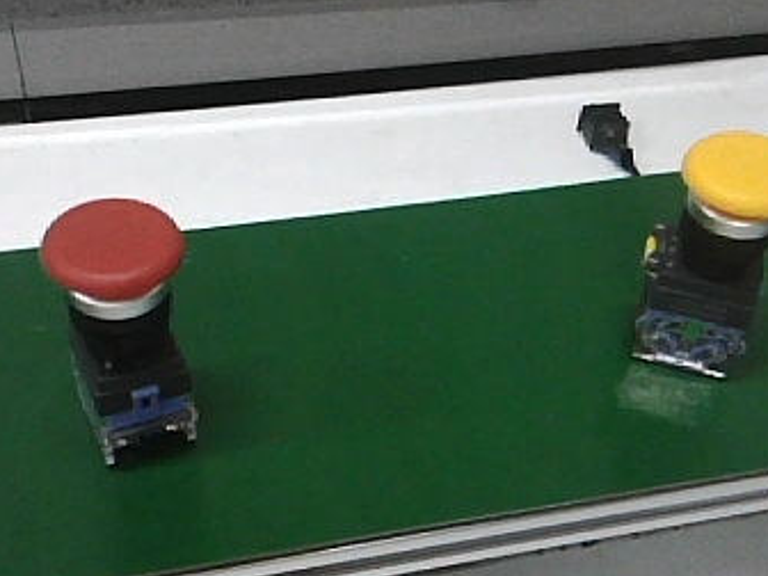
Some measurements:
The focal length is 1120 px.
<question>If the gripper drifted off the red button at [117, 248] and ended up over the yellow button at [746, 177], which way did it drift, left or right?</question>
<answer>right</answer>
<question>If the camera pans left, does the red button at [117, 248] leave the frame earlier or later than whatever is at the centre right now?</question>
<answer>later</answer>
